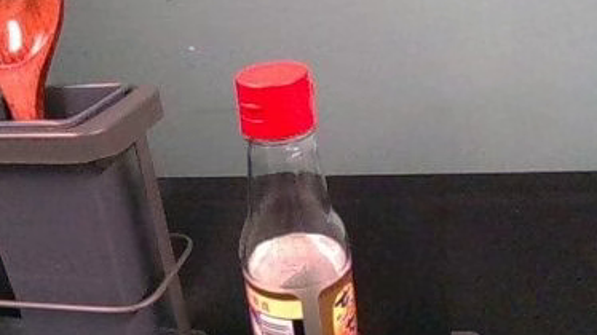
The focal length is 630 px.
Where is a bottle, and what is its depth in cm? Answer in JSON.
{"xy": [292, 249], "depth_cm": 25.1}
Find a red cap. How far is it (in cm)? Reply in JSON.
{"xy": [272, 90], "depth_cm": 23.5}
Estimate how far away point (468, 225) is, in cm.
43.3
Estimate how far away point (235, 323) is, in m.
0.370
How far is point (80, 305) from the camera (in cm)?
26.9
